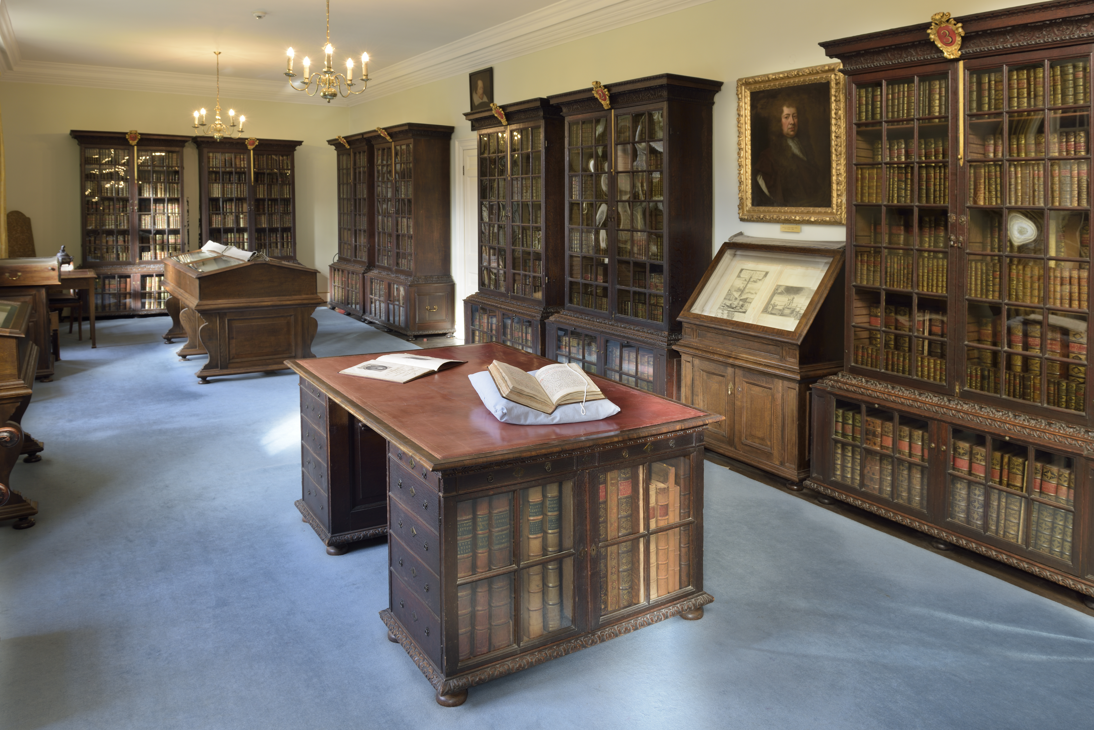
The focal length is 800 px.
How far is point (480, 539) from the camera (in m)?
2.771
